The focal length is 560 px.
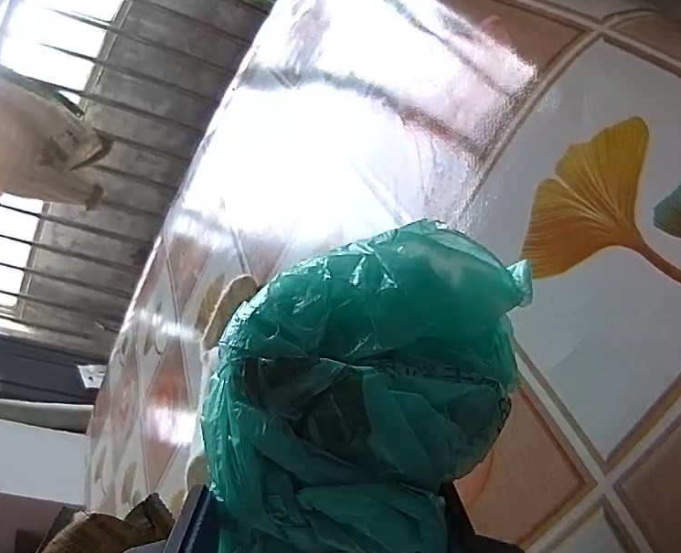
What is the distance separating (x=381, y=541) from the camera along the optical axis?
0.090m

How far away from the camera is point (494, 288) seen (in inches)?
4.04

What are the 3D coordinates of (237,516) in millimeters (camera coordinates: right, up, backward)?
(-20, -45, -98)

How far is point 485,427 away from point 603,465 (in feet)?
0.137

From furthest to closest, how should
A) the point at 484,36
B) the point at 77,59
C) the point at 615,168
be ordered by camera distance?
the point at 77,59 > the point at 484,36 > the point at 615,168

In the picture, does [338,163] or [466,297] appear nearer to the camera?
[466,297]

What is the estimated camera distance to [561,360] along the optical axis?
0.135m

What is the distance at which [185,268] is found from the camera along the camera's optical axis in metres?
0.441

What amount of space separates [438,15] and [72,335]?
270.8 centimetres

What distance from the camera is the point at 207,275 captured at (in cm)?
38.9

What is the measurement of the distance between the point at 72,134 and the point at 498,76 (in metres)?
2.315

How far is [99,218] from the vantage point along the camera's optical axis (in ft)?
7.989

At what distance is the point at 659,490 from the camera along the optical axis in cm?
10.1

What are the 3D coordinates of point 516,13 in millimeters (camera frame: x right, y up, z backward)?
(66, 102, -190)

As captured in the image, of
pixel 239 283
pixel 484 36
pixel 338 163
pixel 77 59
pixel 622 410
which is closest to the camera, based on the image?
pixel 622 410

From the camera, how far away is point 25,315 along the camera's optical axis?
2518 millimetres

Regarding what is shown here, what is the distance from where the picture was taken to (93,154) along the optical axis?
220.1cm

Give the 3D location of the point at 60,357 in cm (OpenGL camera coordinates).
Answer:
(-105.4, -27.8, -191.6)

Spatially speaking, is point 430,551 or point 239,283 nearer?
point 430,551

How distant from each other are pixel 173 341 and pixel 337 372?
1.148ft

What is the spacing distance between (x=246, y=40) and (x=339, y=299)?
2421 millimetres

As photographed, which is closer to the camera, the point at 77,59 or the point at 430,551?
the point at 430,551

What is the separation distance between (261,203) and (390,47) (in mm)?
127
